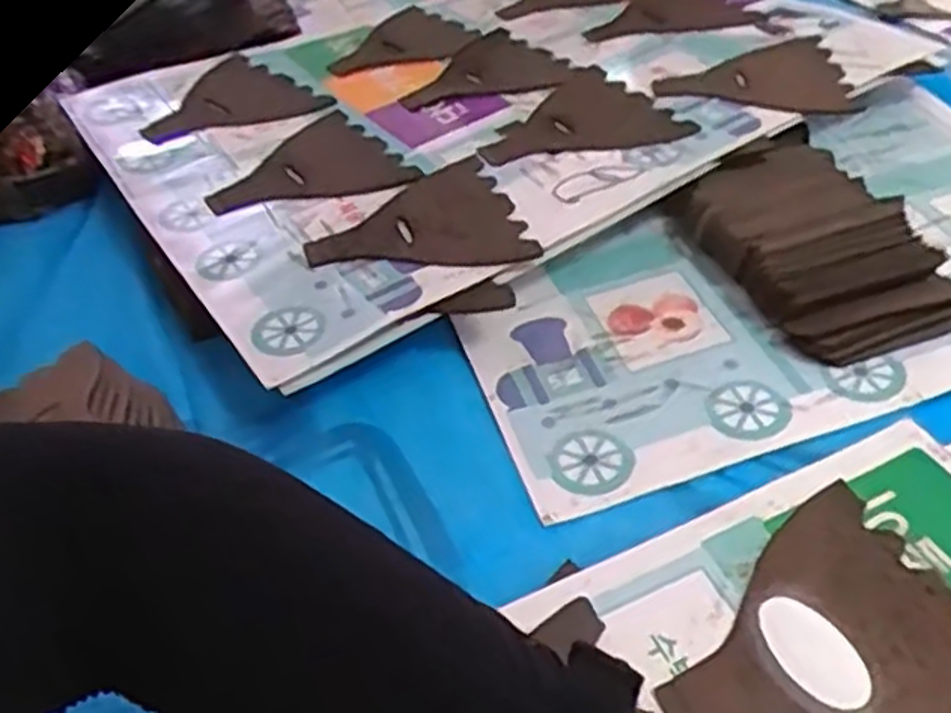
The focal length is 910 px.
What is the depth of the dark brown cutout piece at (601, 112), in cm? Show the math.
Edges: (477, 151), (693, 122)
True size ≈ 15.1 cm
Apparent size = sqrt((693 - 477)^2 + (151 - 122)^2) = 218 px
Distance = focal length * true size / apparent size = 910 * 15.1 / 218 = 63.0 cm
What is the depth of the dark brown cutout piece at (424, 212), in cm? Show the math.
Edges: (303, 247), (541, 246)
True size ≈ 14.4 cm
Apparent size = sqrt((541 - 303)^2 + (247 - 246)^2) = 238 px
Distance = focal length * true size / apparent size = 910 * 14.4 / 238 = 55.1 cm
